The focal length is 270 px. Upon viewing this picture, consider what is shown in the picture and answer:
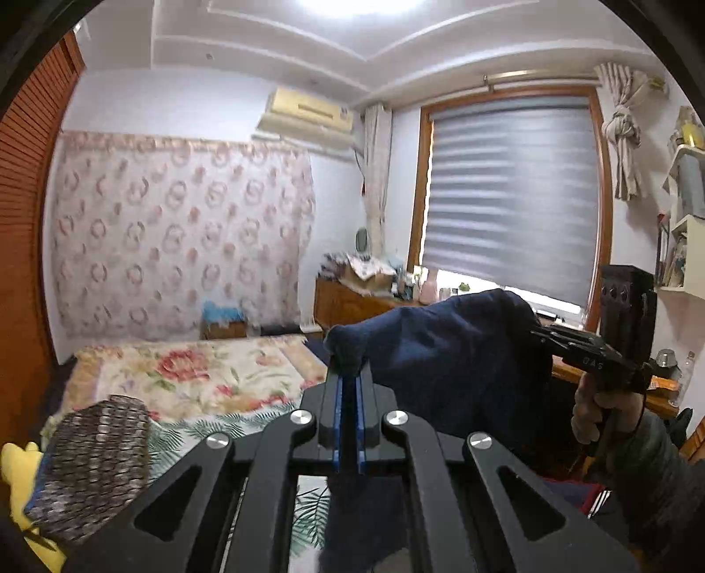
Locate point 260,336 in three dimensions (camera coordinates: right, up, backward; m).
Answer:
(-0.728, -0.357, -2.096)

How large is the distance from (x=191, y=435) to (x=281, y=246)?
71.14 inches

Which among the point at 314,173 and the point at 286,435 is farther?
the point at 314,173

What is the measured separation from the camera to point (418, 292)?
6.395 ft

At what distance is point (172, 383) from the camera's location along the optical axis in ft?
3.106

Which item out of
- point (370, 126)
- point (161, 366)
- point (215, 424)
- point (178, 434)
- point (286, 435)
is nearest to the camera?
point (286, 435)

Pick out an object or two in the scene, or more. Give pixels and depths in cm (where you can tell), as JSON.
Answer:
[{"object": "dark navy garment", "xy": [450, 353]}, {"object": "floral quilt", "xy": [190, 375], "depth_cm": 104.9}, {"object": "patterned pillow", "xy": [97, 459]}]

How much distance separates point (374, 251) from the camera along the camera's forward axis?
7.843 feet

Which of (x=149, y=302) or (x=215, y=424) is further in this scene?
(x=149, y=302)

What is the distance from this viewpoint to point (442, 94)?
5.799 ft

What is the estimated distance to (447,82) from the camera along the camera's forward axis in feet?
5.160

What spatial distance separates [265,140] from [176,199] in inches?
34.26

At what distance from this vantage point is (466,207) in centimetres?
184.1

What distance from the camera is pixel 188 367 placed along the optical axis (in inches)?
43.46

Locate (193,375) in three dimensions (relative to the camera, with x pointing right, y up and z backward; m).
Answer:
(-0.717, -0.382, -1.052)

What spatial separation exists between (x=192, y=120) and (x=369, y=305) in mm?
2033

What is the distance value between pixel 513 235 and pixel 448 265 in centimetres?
57.5

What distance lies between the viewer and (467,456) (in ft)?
0.207
